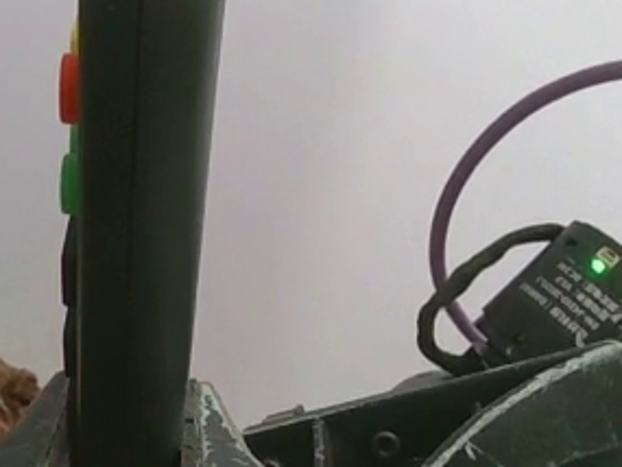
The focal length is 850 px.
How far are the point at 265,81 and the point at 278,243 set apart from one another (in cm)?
15.3

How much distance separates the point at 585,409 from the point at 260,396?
0.631 meters

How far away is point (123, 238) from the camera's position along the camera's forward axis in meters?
0.087

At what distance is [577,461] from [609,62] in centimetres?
64.1

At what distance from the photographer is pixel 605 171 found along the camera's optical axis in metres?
0.800

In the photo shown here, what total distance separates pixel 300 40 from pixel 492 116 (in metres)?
0.189

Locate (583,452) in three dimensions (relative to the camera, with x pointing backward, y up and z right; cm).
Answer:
(-20.0, -4.9, 6.0)

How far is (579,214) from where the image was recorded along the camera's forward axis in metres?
0.794

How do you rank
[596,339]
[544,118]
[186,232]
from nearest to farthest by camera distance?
[186,232], [596,339], [544,118]

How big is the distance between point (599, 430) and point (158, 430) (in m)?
0.131

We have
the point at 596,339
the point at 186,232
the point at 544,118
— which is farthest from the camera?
the point at 544,118

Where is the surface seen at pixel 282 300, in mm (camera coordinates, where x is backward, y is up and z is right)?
(-811, -63, -29)

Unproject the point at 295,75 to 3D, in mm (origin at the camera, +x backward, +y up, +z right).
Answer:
(-812, 148, -17)

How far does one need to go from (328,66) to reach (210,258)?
211mm

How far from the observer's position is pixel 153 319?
0.093m

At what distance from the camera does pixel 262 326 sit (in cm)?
81.2

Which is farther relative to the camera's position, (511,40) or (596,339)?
(511,40)

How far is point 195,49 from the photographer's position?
80 mm

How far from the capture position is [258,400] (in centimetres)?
81.2

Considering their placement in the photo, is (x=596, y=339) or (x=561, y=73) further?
(x=561, y=73)

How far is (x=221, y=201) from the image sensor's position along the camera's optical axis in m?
0.813

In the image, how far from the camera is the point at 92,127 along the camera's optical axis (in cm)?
8.0

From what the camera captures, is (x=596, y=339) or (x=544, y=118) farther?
(x=544, y=118)
